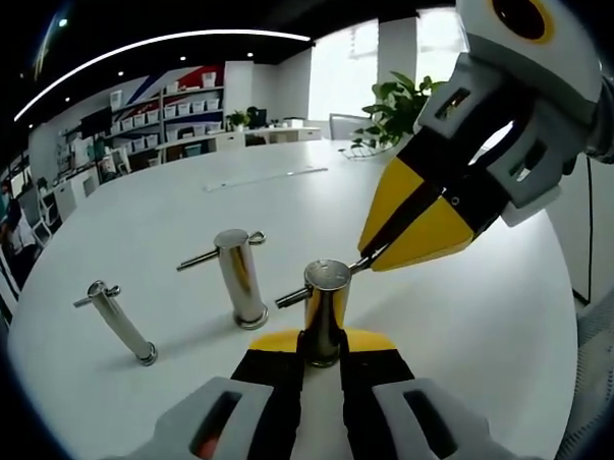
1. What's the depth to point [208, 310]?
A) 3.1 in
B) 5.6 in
B
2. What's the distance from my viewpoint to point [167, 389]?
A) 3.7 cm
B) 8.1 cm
B
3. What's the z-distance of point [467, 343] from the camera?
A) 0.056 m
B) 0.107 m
B
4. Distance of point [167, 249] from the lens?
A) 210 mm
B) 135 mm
A
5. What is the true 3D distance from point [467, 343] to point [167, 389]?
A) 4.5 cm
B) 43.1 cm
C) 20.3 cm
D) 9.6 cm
C
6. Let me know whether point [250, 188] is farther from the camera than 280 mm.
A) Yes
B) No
A
